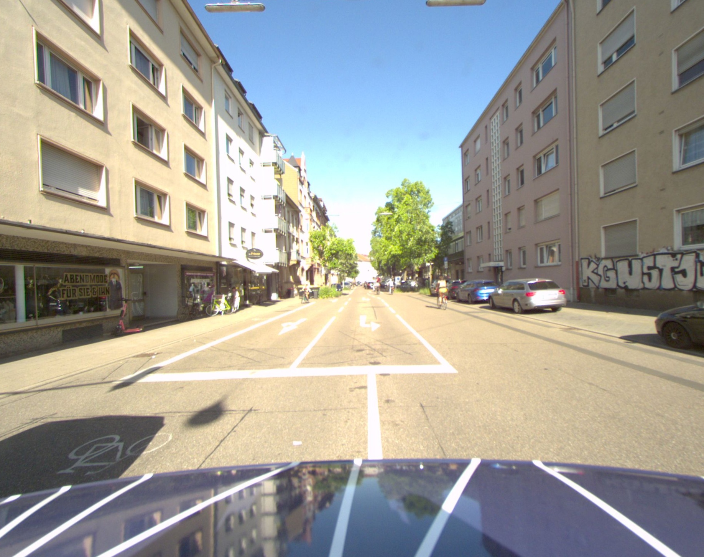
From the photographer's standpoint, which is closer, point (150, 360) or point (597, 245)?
point (150, 360)

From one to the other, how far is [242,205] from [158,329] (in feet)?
43.7

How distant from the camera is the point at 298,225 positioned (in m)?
45.3

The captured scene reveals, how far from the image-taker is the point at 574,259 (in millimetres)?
17687

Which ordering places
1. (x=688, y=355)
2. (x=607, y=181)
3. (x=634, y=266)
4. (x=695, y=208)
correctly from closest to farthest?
(x=688, y=355), (x=695, y=208), (x=634, y=266), (x=607, y=181)

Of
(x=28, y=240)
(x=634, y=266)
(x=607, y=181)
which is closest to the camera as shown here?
(x=28, y=240)

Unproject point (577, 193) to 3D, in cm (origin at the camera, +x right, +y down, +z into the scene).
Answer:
(1126, -422, 1731)

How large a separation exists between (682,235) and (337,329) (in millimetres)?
12311

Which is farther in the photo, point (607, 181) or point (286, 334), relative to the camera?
point (607, 181)

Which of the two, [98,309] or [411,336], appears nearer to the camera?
[411,336]

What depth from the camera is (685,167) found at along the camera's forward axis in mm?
11854

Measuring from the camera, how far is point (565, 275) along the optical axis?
60.7 feet

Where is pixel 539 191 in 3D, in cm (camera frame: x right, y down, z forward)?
(1143, -525, 2117)

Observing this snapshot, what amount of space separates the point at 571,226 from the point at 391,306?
34.6 feet

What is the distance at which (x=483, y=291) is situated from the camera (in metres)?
20.3

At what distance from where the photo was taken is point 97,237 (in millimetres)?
11109

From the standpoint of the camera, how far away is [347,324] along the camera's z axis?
13.6 meters

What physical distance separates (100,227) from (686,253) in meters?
19.4

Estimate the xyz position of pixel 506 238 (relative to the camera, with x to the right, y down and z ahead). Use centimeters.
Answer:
(1172, -298, 2636)

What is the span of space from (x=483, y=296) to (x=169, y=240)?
16.5m

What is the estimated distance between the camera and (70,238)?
28.4 ft

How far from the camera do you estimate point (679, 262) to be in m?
11.8

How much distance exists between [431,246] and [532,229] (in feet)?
51.8
